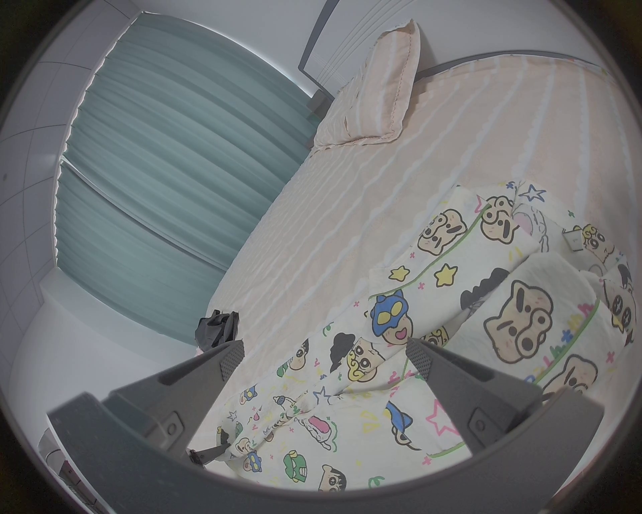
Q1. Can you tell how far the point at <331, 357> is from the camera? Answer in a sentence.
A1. The camera sees the point at <331, 357> at a depth of 0.19 meters.

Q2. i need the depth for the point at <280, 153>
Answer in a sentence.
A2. The distance between the lens and the point at <280, 153> is 1.29 meters.

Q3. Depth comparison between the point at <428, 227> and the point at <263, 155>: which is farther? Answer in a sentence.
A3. Between the point at <428, 227> and the point at <263, 155>, the object deeper in the scene is the point at <263, 155>.

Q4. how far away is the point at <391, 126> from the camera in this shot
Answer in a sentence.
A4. Along the camera's viewing axis, the point at <391, 126> is 0.35 meters out.

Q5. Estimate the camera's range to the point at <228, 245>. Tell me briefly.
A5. The point at <228, 245> is at a depth of 1.53 meters.

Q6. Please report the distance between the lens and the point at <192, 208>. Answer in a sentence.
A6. Relative to the camera, the point at <192, 208> sits at a depth of 1.27 meters.

